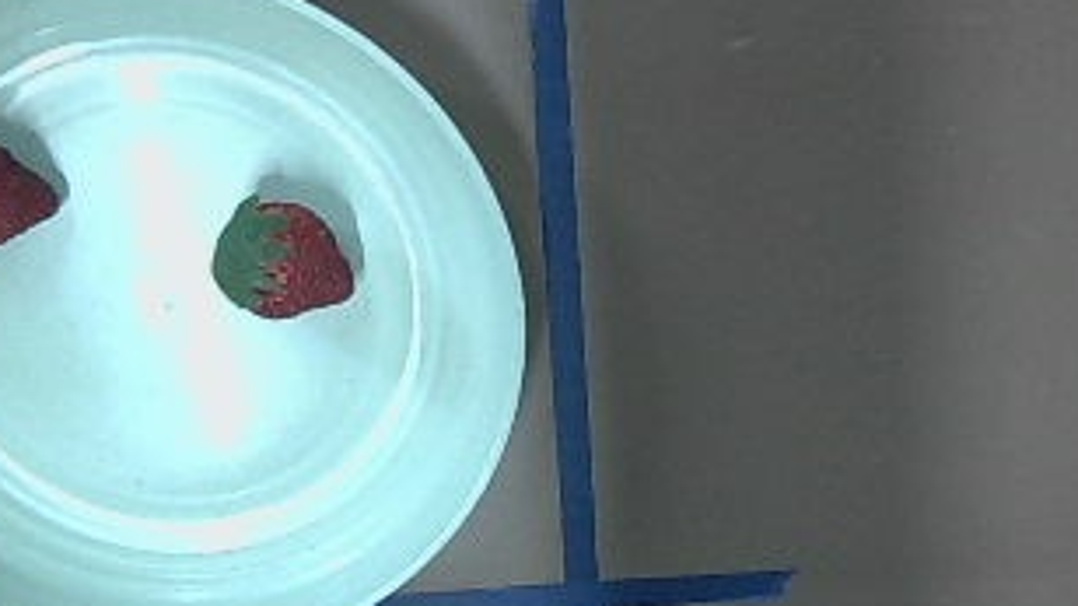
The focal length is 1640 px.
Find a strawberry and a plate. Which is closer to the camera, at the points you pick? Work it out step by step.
Strawberry: at (281, 260), depth ≈ 41.7 cm
Plate: at (117, 460), depth ≈ 46.5 cm
Comparison: 41.7 < 46.5
Answer: strawberry
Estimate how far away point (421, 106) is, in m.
0.415
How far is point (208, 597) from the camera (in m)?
0.467
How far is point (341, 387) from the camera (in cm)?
45.7
